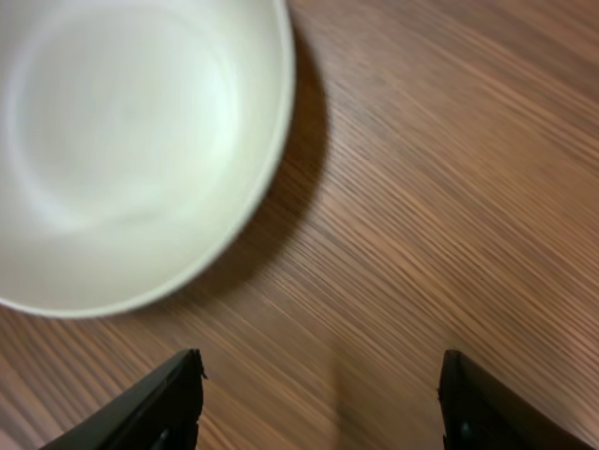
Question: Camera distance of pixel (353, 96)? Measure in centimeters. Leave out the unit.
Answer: 20.2

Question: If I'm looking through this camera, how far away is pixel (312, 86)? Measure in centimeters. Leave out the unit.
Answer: 20.6

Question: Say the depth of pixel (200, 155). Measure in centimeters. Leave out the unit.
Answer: 21.8

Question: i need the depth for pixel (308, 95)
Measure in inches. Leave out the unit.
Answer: 8.1

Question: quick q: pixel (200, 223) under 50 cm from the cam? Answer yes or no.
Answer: Yes

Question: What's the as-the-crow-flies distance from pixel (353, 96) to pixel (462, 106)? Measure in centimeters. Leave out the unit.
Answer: 5.3

